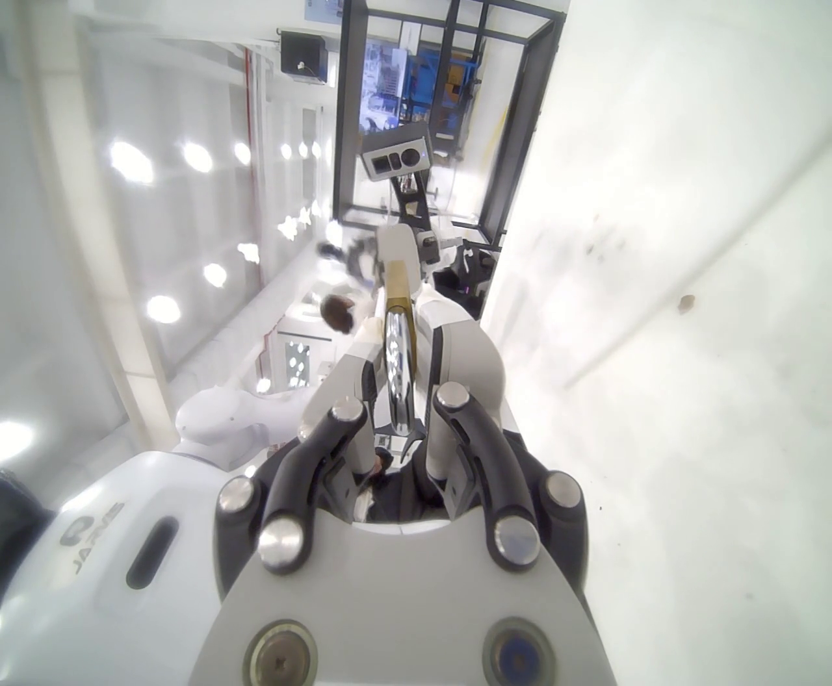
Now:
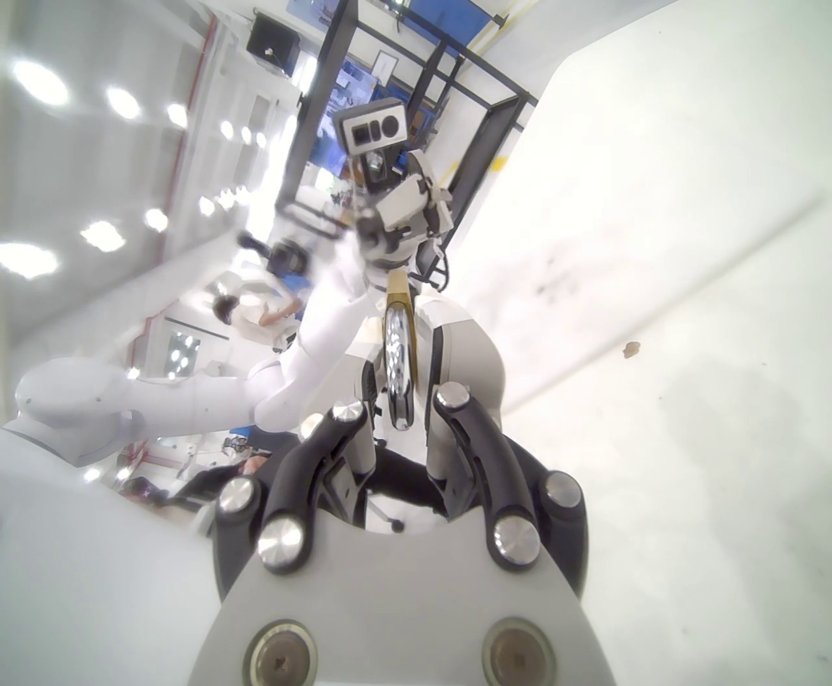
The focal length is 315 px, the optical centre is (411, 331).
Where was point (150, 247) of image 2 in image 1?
[251, 275]
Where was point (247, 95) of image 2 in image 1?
[294, 112]
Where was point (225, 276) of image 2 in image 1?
[316, 285]
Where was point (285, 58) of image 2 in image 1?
[317, 65]
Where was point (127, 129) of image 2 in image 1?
[207, 178]
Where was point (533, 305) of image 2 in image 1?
[585, 266]
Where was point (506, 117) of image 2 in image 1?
[545, 49]
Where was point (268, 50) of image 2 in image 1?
[299, 64]
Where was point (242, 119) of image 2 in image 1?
[296, 136]
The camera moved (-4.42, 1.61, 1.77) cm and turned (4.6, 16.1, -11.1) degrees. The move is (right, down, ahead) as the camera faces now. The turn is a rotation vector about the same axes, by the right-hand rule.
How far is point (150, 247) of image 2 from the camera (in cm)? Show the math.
Match in image 1: (251, 275)
Lens distortion: too large to triangulate
Depth ≈ 405.5 cm
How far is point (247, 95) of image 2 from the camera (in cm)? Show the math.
Match in image 1: (294, 112)
Lens distortion: too large to triangulate
Depth ≈ 422.1 cm
